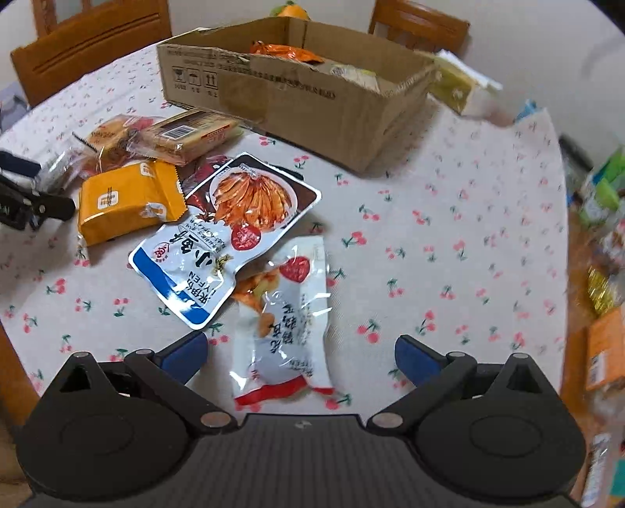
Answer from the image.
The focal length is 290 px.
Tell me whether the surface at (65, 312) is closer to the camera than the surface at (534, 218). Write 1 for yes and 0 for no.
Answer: 1
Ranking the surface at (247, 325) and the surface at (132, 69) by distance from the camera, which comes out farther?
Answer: the surface at (132, 69)
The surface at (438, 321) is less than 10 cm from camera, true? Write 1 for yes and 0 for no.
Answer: 0
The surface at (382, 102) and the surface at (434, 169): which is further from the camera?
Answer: the surface at (434, 169)
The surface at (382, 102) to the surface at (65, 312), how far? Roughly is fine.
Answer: 26 cm
